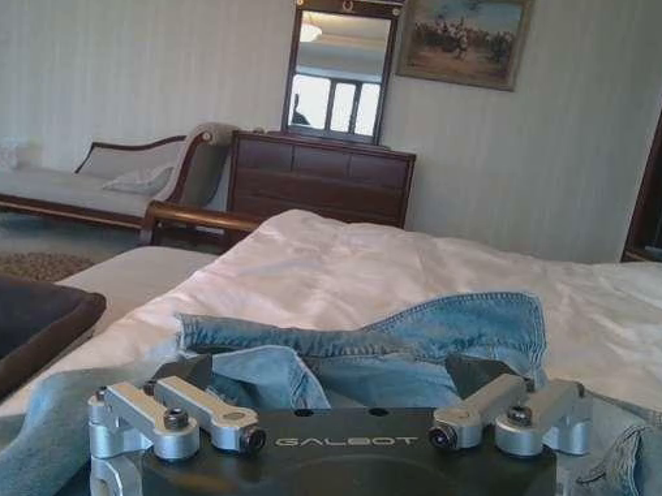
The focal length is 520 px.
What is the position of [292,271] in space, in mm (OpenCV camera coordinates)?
(-81, 48, 1065)

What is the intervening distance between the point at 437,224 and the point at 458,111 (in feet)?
2.633

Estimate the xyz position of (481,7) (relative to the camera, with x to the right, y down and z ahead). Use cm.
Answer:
(99.8, -160.6, 345.6)

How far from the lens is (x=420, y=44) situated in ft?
11.548

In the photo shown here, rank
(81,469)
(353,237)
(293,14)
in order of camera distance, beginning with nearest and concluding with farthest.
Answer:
(81,469), (353,237), (293,14)

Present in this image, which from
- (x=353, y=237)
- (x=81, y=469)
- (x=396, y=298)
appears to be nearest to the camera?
(x=81, y=469)

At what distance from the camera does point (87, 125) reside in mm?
3765

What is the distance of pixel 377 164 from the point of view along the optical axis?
10.590 feet

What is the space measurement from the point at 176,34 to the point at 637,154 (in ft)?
10.869

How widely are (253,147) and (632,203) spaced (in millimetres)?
2631

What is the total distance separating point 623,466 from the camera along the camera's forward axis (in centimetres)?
45.9

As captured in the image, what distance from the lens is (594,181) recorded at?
364.2 centimetres

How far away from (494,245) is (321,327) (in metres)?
3.241

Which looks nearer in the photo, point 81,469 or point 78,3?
point 81,469

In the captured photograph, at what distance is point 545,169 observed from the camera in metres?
3.646

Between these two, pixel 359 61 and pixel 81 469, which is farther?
pixel 359 61

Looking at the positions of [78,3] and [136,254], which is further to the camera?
[78,3]

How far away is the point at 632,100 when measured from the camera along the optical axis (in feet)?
11.581

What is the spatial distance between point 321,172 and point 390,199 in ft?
1.532

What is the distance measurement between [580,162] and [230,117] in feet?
8.131

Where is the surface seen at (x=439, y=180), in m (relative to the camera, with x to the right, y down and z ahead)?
(0.768, -0.483, 3.702)

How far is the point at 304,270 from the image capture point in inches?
43.35

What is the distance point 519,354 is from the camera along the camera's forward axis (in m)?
0.599
